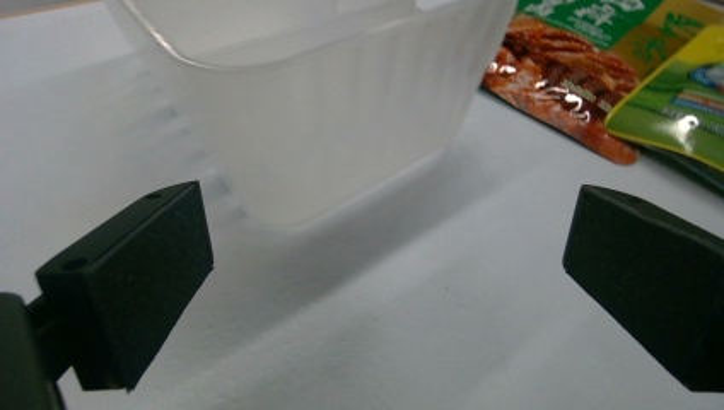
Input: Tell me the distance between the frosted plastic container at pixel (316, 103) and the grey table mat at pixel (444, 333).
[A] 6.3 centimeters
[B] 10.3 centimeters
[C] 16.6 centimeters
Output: B
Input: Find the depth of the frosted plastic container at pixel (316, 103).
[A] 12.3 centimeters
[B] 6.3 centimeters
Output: A
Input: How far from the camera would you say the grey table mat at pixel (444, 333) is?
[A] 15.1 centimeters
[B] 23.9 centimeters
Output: A
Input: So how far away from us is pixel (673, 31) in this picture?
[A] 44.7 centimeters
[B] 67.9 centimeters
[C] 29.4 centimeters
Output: C
